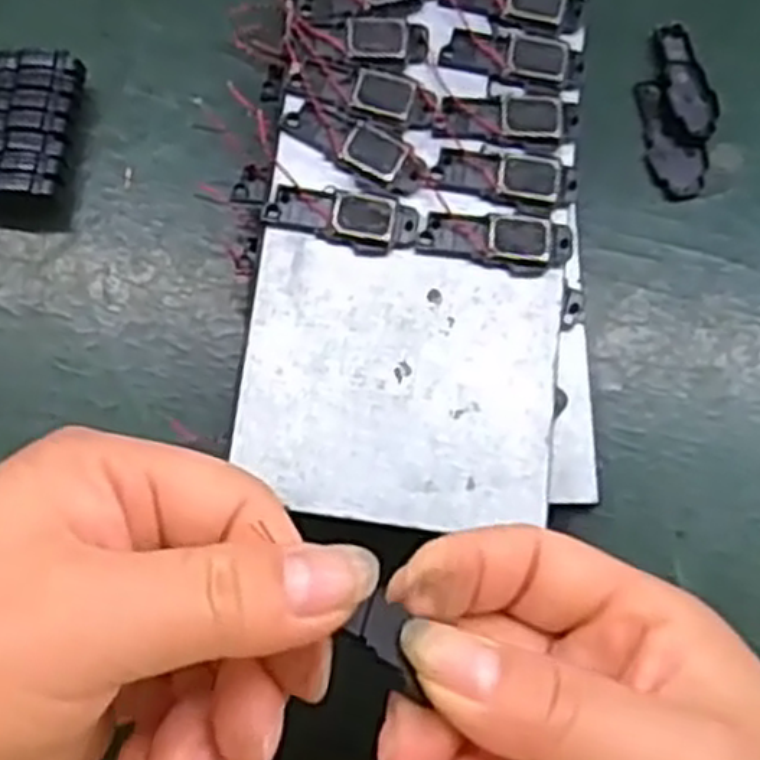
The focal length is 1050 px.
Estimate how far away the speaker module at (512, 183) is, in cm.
27.5
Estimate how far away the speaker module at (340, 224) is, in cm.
27.4
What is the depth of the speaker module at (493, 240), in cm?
27.2
